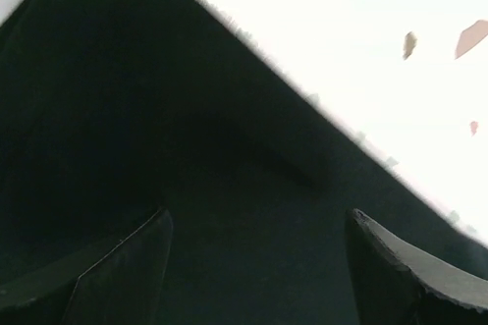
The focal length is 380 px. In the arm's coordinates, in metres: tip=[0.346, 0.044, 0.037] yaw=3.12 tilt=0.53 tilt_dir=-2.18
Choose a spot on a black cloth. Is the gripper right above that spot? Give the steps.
Black cloth: pixel (110, 92)
Going straight down, the gripper lands at: (242, 188)
Gap right in the picture ≈ -0.047 m
Gap up in the picture ≈ 0.047 m
Picture right, in the arm's axes = (cos(yaw), sin(yaw)) = (cos(3.12), sin(3.12)) = (-1.000, 0.022)
Picture up, in the arm's axes = (-sin(yaw), cos(yaw)) = (-0.022, -1.000)
Move = gap right × picture right + gap up × picture up = -0.047 × (-1.000, 0.022) + 0.047 × (-0.022, -1.000) = (0.046, -0.048) m
New position = tip + move = (0.346, 0.044) + (0.046, -0.048) = (0.392, -0.004) m
Length of the move = √(0.046² + (-0.048)²) = 0.066 m
Lined up (within 0.02 m)? 0.066 ≥ 0.02, so no
